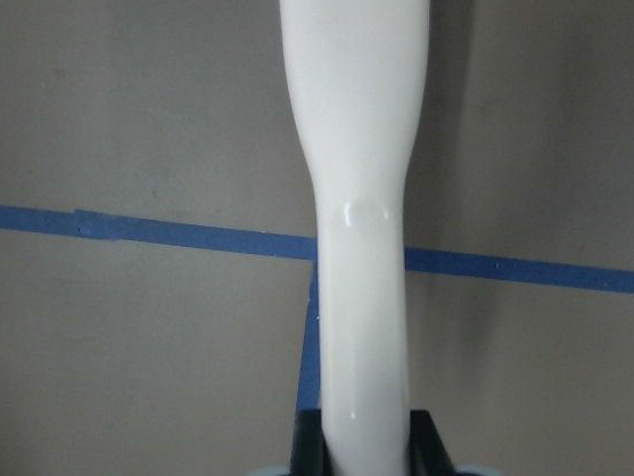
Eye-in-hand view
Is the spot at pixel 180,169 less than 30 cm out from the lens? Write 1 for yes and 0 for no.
1
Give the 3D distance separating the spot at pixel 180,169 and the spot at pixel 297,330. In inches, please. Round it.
It comes to 3 in.
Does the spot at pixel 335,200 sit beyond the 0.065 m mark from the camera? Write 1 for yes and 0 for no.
1
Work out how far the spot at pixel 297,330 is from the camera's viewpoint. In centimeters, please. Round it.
23 cm.
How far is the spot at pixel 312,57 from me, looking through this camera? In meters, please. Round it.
Somewhere near 0.14 m.
